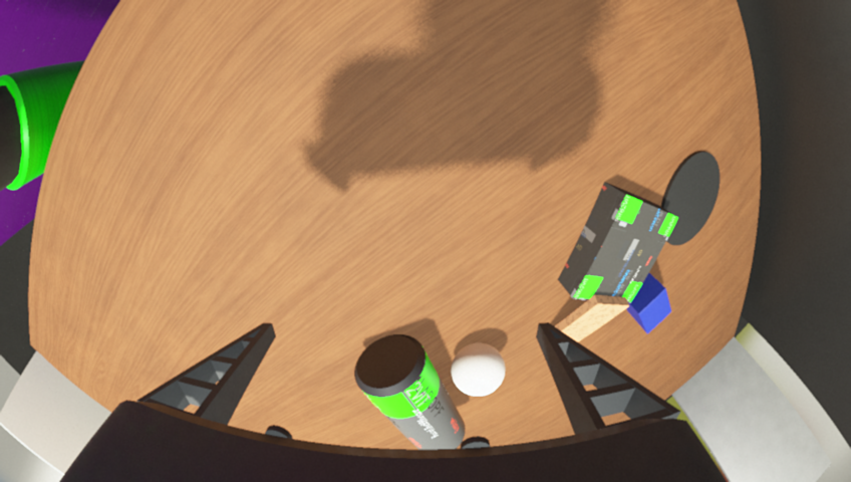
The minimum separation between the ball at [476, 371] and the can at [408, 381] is 0.009m.
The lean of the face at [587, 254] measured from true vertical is 0°.
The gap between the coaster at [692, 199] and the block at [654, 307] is 0.033m.
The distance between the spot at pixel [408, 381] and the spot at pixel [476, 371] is 0.055m.
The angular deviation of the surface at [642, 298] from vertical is 0°.
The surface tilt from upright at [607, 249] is 90°.
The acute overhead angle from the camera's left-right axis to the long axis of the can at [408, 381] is 72°.
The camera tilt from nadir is 31°.
